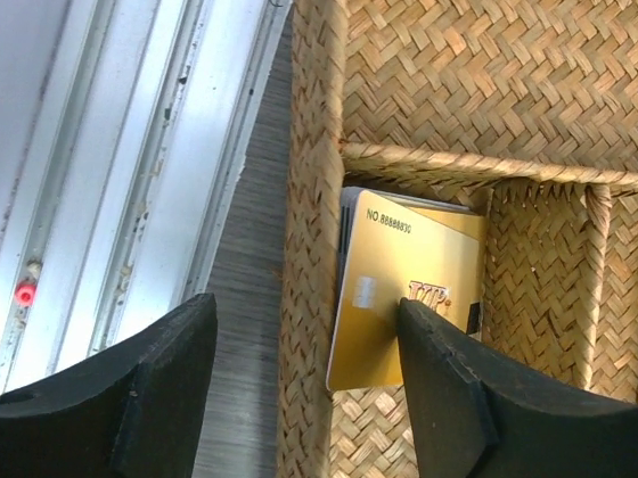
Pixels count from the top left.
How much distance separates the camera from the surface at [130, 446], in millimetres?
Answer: 76 mm
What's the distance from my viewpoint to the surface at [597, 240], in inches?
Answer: 5.8 in
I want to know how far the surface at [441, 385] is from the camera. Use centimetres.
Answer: 9.5 cm
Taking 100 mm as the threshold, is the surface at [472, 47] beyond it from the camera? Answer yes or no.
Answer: yes
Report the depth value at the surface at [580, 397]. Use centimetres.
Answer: 7.2 cm
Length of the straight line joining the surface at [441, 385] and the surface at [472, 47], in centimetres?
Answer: 15.2 cm
